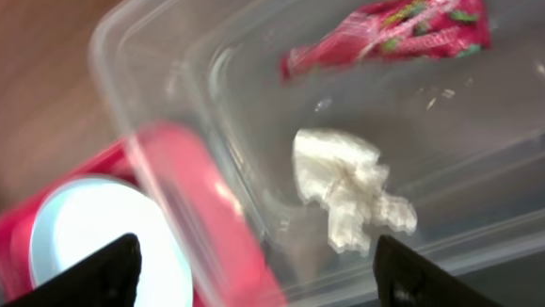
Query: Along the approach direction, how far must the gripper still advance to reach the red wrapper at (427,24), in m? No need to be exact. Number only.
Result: 0.14
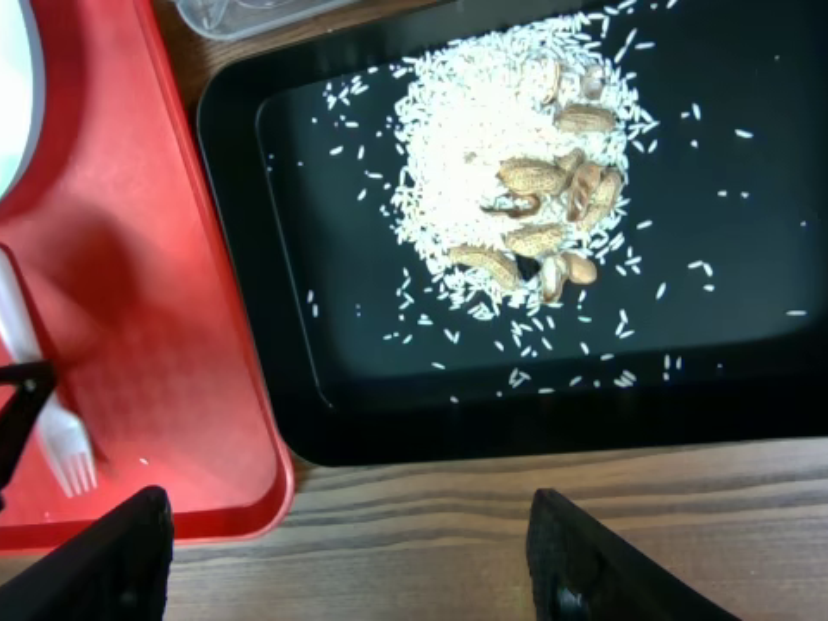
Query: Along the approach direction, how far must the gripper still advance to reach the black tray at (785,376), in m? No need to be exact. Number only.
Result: 0.14
